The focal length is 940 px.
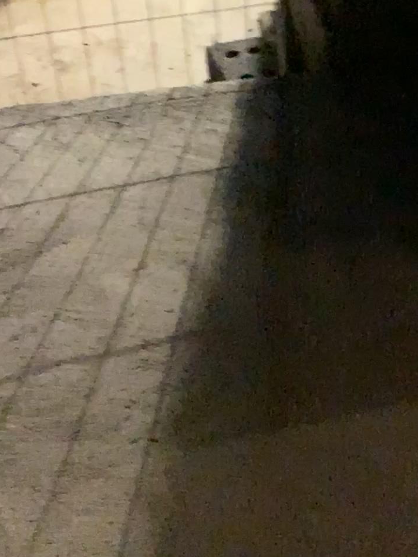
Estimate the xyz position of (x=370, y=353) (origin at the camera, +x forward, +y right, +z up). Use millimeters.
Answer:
(1872, 318, -147)

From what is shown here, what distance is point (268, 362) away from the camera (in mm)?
1889

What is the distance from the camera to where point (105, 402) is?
1.86 m

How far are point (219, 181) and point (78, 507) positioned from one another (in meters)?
1.02

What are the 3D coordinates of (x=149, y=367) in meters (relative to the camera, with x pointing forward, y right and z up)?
(1.92, -0.12, -0.17)

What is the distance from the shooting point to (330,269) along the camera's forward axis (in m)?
2.09

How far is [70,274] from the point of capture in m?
2.18

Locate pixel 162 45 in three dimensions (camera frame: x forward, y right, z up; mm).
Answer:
(3799, -193, 962)

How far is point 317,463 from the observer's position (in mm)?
1683

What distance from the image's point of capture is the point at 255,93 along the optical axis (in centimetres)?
278

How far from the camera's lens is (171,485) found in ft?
5.53

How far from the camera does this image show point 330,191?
2.34 meters

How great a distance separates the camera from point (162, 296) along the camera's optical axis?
2.08 metres
